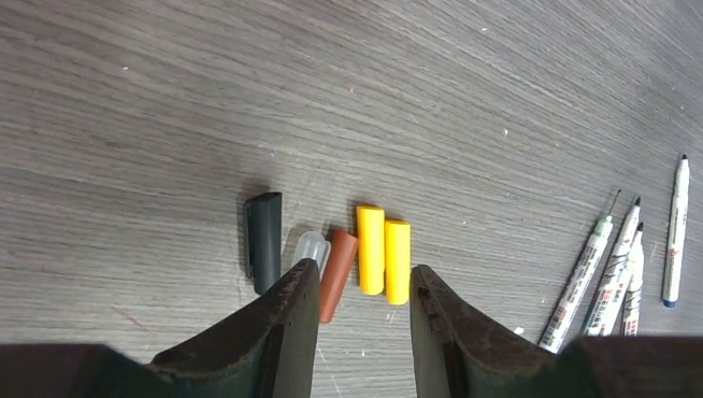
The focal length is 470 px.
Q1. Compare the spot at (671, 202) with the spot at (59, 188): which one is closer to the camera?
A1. The spot at (59, 188).

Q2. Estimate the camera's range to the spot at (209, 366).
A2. Roughly 6.6 centimetres.

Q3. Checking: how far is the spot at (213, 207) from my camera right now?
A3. Roughly 17.8 centimetres.

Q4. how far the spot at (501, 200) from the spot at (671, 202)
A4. Roughly 19.1 centimetres.

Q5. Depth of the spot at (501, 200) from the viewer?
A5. Roughly 25.4 centimetres.

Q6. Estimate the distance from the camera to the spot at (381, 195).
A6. Roughly 21.4 centimetres.

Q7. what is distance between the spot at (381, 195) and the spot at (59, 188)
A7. Roughly 12.4 centimetres.

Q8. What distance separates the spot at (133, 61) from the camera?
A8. Roughly 15.5 centimetres.

